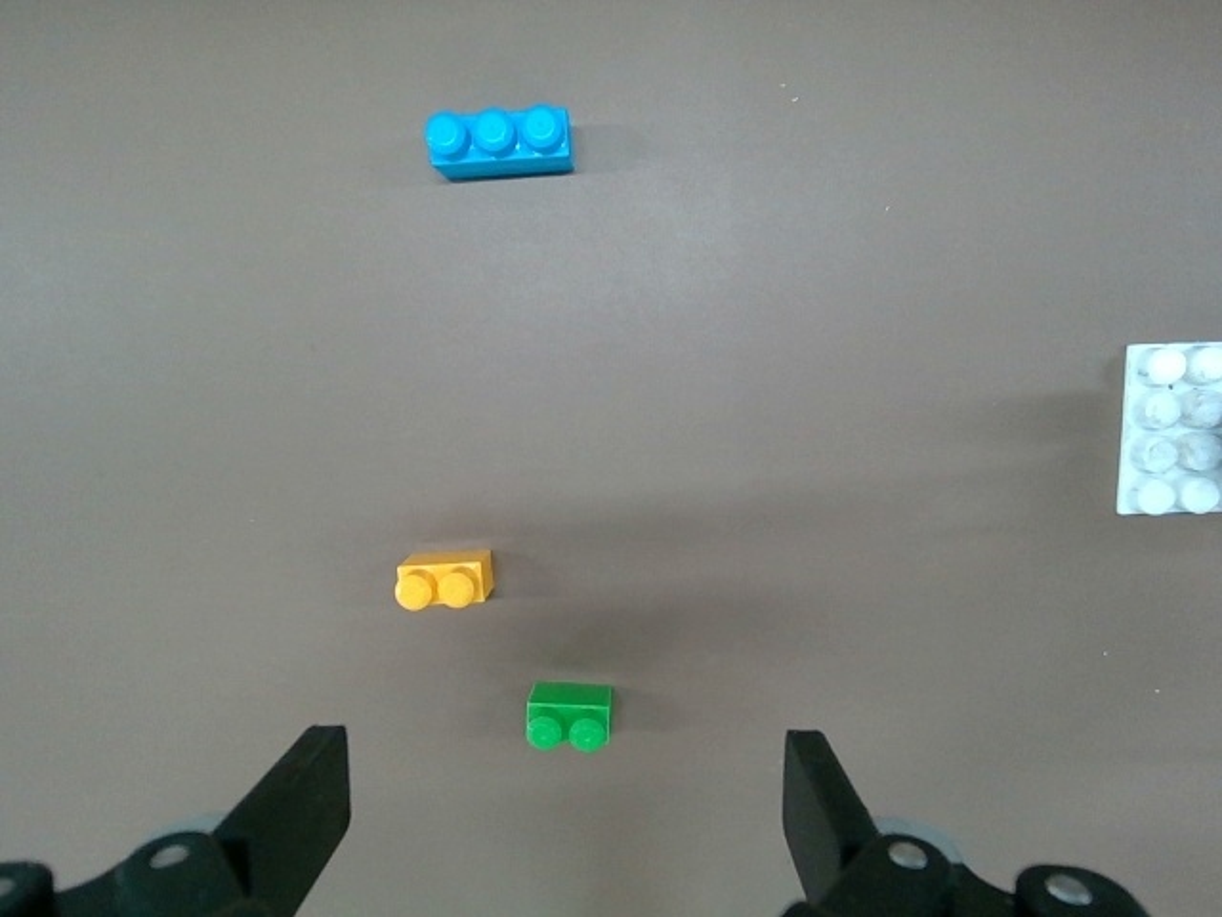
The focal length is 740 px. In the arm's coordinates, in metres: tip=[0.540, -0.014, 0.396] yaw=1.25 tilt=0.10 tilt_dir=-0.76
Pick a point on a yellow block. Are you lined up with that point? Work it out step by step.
Yellow block: at (455, 577)
Going straight down, the gripper lands at: (626, 454)
Gap right in the picture ≈ -0.122 m
Gap up in the picture ≈ -0.078 m
Picture right, in the arm's axes = (cos(yaw), sin(yaw)) = (cos(1.25), sin(1.25)) = (0.315, 0.949)
Picture up, in the arm's axes = (-sin(yaw), cos(yaw)) = (-0.949, 0.315)
Move = gap right × picture right + gap up × picture up = -0.122 × (0.315, 0.949) + (-0.078) × (-0.949, 0.315) = (0.036, -0.140) m
New position = tip + move = (0.540, -0.014) + (0.036, -0.140) = (0.576, -0.154) m
Length of the move = √(0.036² + (-0.140)²) = 0.145 m
Lined up (within 0.02 m)? 0.145 ≥ 0.02, so no
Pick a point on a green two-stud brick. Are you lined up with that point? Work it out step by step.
Green two-stud brick: at (569, 711)
Going straight down, the gripper lands at: (626, 454)
Gap right in the picture ≈ -0.044 m
Gap up in the picture ≈ -0.187 m
Picture right, in the arm's axes = (cos(yaw), sin(yaw)) = (cos(1.25), sin(1.25)) = (0.315, 0.949)
Picture up, in the arm's axes = (-sin(yaw), cos(yaw)) = (-0.949, 0.315)
Move = gap right × picture right + gap up × picture up = -0.044 × (0.315, 0.949) + (-0.187) × (-0.949, 0.315) = (0.164, -0.101) m
New position = tip + move = (0.540, -0.014) + (0.164, -0.101) = (0.704, -0.115) m
Length of the move = √(0.164² + (-0.101)²) = 0.193 m
Lined up (within 0.02 m)? 0.193 ≥ 0.02, so no
